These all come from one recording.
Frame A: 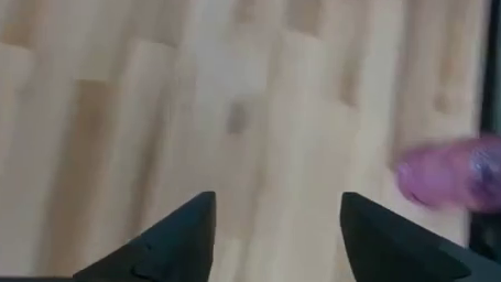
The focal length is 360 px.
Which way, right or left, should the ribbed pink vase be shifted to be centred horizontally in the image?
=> Left.
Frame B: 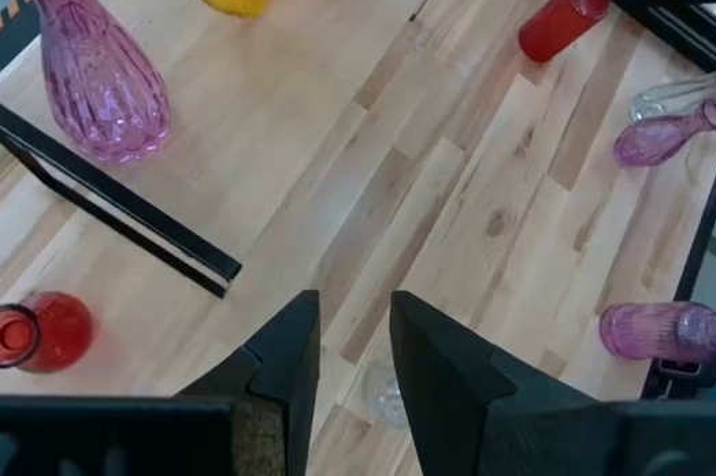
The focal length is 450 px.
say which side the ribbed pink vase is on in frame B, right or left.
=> Left.
